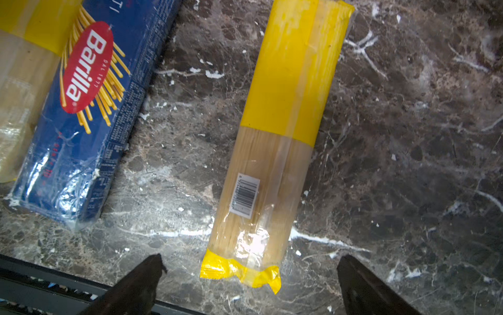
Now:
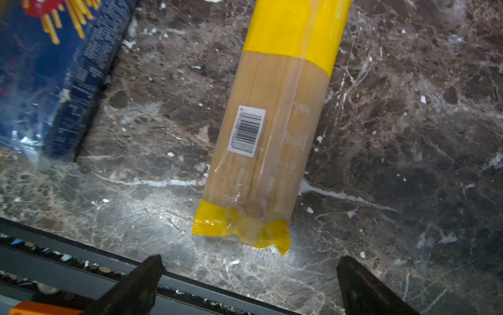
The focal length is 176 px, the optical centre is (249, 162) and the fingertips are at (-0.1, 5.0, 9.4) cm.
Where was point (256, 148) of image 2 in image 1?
[252, 211]
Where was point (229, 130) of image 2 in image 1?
[230, 193]
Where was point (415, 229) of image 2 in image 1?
[386, 266]
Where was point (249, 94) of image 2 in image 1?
[246, 164]
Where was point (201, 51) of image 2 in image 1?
[205, 120]
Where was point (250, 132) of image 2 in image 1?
[248, 197]
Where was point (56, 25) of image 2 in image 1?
[89, 118]
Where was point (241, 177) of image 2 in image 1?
[241, 234]
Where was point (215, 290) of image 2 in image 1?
out of view
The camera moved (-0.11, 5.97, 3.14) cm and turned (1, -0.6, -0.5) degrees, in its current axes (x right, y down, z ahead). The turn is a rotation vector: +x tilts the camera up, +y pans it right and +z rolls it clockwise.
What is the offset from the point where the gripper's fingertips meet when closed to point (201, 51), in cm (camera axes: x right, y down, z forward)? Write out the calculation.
Same point in image 1: (205, 120)
Lens distortion: small
With the camera's turn undone = (205, 120) rotated by (-1, 0.6, 0.5) degrees = (207, 123)
Shift in y = 123 - 51 = 72 px
Pixels from centre = 123 - 162 = -39 px
Depth = (focal length × move down - pixels from centre × move ahead) / shift = (176 × 5.97 - (-39) × 3.14) / 72 = (1050.72 - (-122.46)) / 72 = 1173.18 / 72 = 16.3 cm
Right of the camera ≈ -4.5 cm
Down from the camera ≈ -9.7 cm
From the fingertips = (right, down, depth) - fingertips = (-4.5, -9.7, 16.3) - (-0.1, 5.0, 9.4) = (-4.4, -14.7, 6.9) cm
Between the fingers? no
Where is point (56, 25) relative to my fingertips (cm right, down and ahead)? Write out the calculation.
Same point in image 1: (89, 118)
Lens distortion: small
With the camera's turn undone = (89, 118) rotated by (-1, 0.6, 0.5) degrees = (93, 120)
Shift in y = 120 - 25 = 95 px
Pixels from centre = 120 - 162 = -42 px
Depth = (focal length × move down - pixels from centre × move ahead) / shift = (176 × 5.97 - (-42) × 3.14) / 95 = (1050.72 - (-131.88)) / 95 = 1182.6 / 95 = 12.4 cm
Right of the camera ≈ -13.6 cm
Down from the camera ≈ -9.1 cm
From the fingertips = (right, down, depth) - fingertips = (-13.6, -9.1, 12.4) - (-0.1, 5.0, 9.4) = (-13.5, -14.1, 3.0) cm
Between the fingers? no
